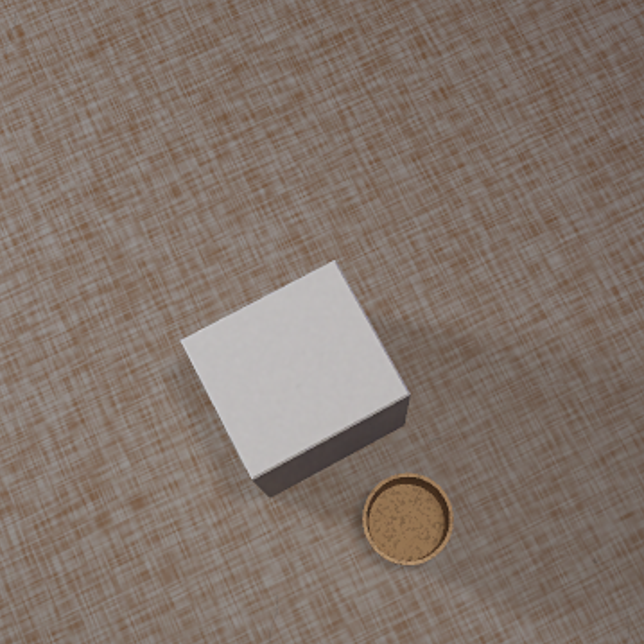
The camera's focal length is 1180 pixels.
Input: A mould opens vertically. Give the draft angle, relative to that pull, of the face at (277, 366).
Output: ~90 degrees.
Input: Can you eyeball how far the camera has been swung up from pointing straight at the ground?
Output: ~13 degrees.
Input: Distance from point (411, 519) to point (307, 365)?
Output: ~4 in.
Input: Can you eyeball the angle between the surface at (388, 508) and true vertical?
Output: ~90 degrees.
